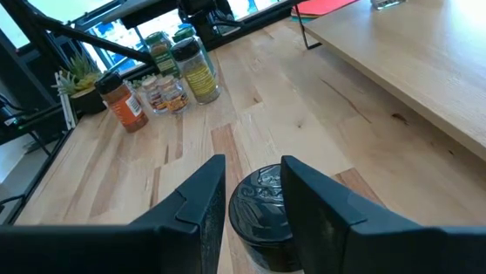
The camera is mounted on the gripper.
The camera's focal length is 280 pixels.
If I draw an arrow from the dark-lidded jar at column 121, row 100 to the gripper, does it point right or left?
right

A caption banner slides in from one edge of the photo. From which edge, bottom or top, must it come to cover the dark-lidded jar at column 121, row 100 before the black-lidded jar at column 256, row 205?
top

From the camera's view, which of left or right makes the statement 'the dark-lidded jar at column 121, row 100 lies to the ___ of the black-lidded jar at column 256, row 205' true?
left

Trimming the image upward from its lower edge, which of the black-lidded jar at column 256, row 205 or the dark-lidded jar at column 121, row 100 is the last to be trimmed off?
the dark-lidded jar

